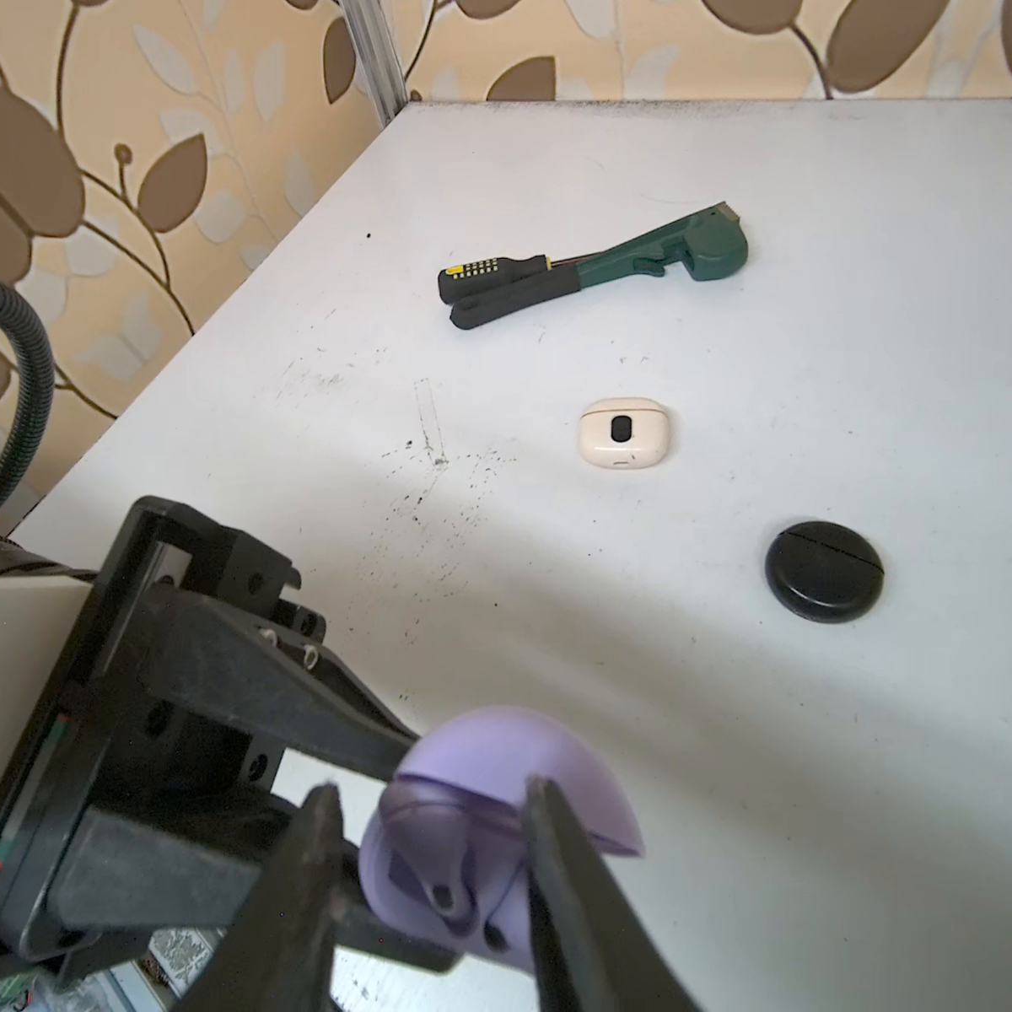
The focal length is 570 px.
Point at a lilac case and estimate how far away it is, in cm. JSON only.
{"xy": [494, 753], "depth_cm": 10.2}
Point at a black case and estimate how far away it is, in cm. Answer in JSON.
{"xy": [824, 570], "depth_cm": 27.9}
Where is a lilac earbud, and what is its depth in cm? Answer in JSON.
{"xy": [443, 889], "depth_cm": 10.5}
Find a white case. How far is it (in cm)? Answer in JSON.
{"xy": [622, 431], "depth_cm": 35.0}
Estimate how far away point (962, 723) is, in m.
0.248
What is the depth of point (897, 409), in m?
0.330
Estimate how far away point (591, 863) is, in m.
0.074
